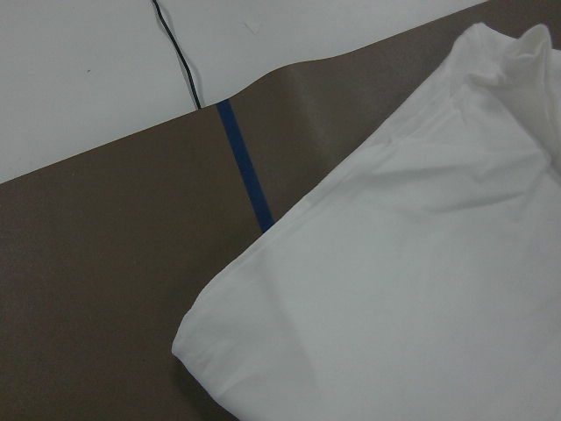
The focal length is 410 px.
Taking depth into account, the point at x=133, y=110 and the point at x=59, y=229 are 7 in apart.
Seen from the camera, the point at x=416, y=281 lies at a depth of 10 in.
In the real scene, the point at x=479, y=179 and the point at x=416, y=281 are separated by 3 in, point to point.
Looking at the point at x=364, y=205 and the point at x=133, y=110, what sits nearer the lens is the point at x=364, y=205.
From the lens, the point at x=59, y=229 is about 11 in away.
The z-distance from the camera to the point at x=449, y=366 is 9 in.
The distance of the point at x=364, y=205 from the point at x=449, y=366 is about 4 in.
